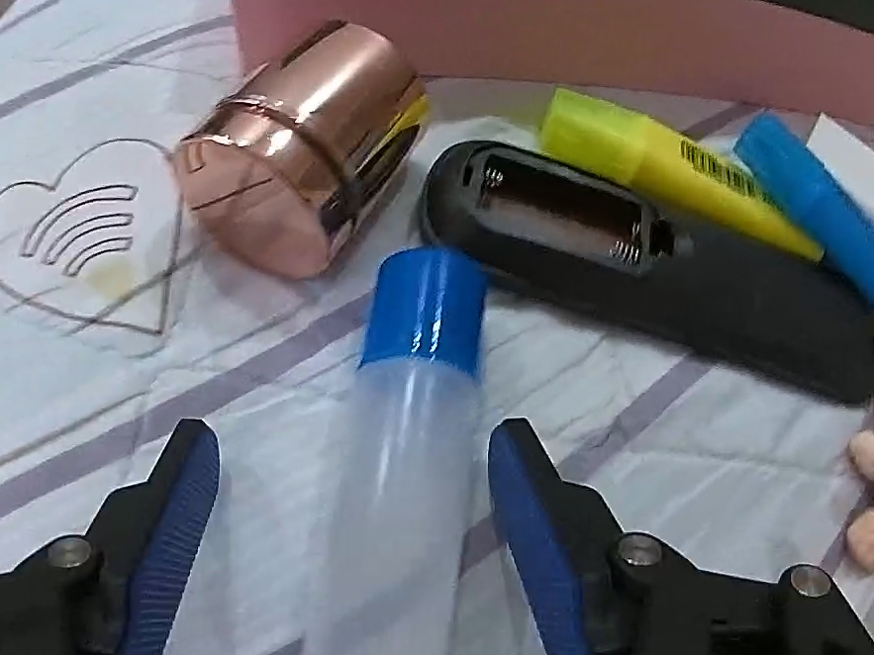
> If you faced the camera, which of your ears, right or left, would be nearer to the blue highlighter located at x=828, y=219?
left
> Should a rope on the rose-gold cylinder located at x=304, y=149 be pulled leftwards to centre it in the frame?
no
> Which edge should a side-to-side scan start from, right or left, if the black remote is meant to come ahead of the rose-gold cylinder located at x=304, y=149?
right
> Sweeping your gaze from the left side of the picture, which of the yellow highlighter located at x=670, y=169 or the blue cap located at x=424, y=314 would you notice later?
the yellow highlighter
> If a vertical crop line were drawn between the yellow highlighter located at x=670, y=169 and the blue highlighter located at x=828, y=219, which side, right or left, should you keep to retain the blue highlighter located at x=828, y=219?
right
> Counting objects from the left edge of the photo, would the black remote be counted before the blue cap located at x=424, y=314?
no
